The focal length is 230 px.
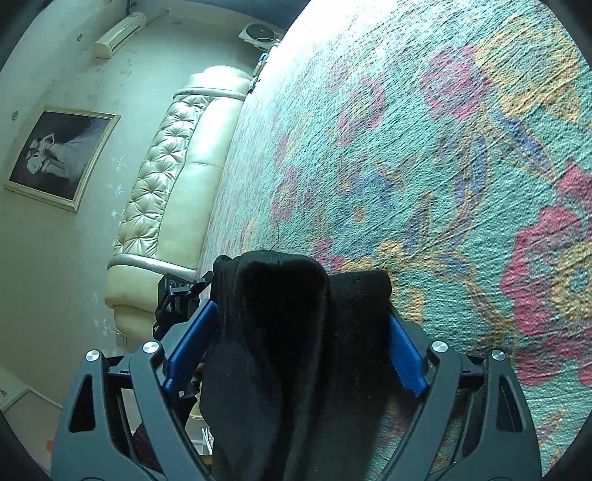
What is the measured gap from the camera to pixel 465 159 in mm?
88

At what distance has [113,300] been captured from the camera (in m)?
1.00

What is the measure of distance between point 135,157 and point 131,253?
0.83m

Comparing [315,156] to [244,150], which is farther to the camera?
[244,150]

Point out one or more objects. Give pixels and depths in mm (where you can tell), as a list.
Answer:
- pants (281, 289)
- bedspread (444, 167): 101 mm
- cream tufted headboard (174, 178): 1227 mm

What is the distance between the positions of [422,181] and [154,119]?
6.823 ft

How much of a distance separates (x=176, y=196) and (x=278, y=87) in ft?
3.02

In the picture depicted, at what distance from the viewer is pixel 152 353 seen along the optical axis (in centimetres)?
6.4

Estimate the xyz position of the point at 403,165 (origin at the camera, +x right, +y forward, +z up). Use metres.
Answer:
(0.069, 0.131, 0.050)

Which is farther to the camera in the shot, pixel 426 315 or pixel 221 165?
pixel 221 165

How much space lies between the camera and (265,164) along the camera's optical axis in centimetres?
46.2

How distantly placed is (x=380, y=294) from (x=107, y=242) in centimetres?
179.7

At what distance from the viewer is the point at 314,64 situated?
35.0 centimetres

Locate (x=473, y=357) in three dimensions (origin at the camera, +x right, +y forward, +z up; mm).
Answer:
(75, 65, -49)

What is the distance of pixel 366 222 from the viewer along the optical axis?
0.15 meters

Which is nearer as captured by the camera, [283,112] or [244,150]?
[283,112]

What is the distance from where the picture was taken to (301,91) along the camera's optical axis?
0.38m

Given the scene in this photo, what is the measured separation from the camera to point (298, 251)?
0.804 ft
